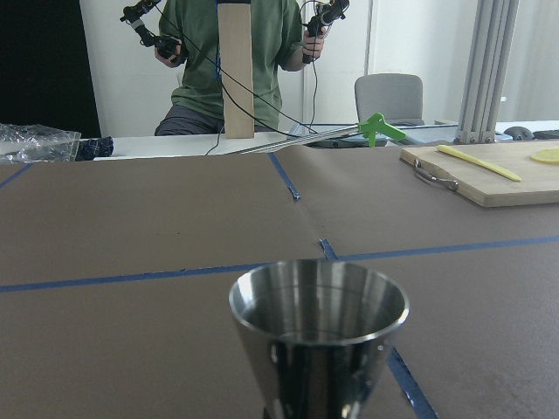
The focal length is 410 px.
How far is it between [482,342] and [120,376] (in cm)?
23.3

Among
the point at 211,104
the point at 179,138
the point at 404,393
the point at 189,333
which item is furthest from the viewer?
the point at 211,104

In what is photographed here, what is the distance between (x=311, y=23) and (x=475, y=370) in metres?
1.326

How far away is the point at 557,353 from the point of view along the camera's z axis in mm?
259

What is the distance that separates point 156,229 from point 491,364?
333 millimetres

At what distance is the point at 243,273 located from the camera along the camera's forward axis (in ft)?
1.158

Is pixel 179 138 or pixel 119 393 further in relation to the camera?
pixel 179 138

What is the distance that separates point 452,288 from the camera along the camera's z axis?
32.9 centimetres

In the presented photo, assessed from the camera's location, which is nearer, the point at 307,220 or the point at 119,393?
the point at 119,393

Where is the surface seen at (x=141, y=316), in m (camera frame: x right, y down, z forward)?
(-0.102, 0.077, 0.299)

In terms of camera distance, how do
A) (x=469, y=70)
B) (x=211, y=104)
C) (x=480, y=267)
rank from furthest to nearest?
(x=211, y=104), (x=469, y=70), (x=480, y=267)

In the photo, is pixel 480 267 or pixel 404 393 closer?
pixel 404 393

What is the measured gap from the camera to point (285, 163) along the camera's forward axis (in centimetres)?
67.1

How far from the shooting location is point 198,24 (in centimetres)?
148.3

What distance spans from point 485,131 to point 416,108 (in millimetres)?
1667

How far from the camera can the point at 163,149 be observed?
1.192 meters

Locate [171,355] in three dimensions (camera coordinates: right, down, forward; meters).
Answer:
(-0.070, 0.093, 0.262)

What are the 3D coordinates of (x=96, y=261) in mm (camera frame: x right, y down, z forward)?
(-170, 46, 376)

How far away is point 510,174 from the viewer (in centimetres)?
54.0

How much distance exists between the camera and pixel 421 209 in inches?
18.93

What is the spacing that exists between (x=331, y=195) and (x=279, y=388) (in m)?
0.387

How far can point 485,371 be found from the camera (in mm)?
246

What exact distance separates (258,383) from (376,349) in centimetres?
5.3
